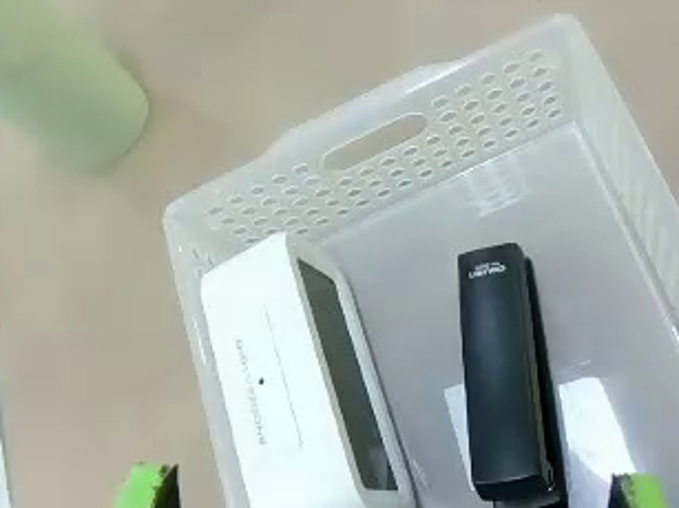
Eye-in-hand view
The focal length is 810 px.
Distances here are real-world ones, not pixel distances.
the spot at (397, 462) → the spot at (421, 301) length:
2.8 inches.
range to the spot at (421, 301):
13.4 inches.
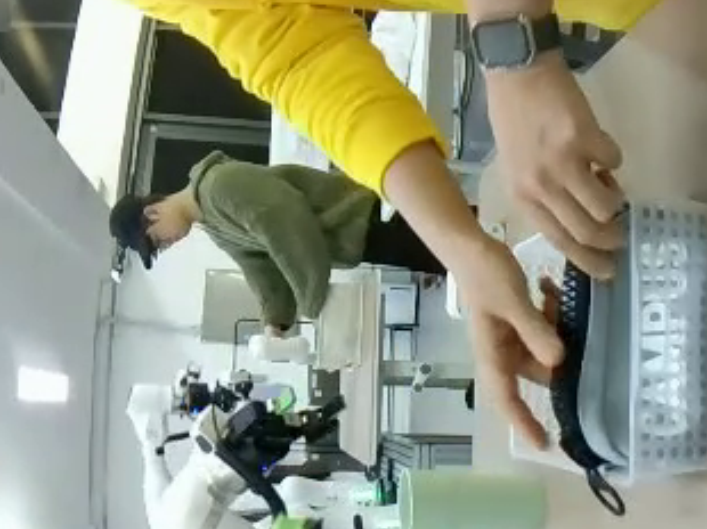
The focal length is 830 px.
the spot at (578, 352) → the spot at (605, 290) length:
1.7 inches.
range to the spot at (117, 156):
164.9 inches.
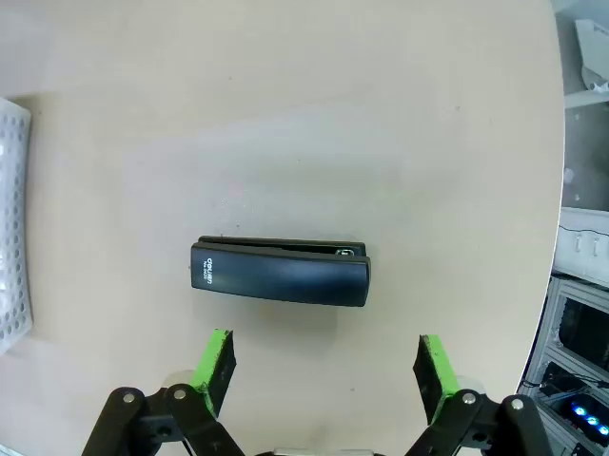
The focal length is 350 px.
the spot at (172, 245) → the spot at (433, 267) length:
7.3 inches.
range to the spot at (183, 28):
8.5 inches.
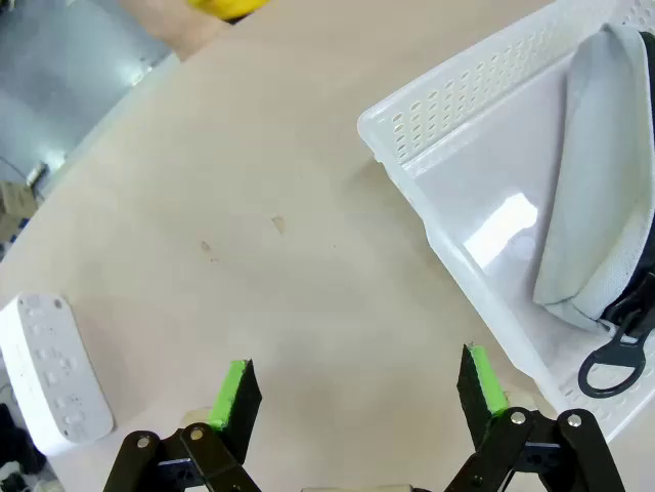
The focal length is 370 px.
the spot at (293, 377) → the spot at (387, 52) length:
10.1 inches.
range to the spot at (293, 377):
9.8 inches.
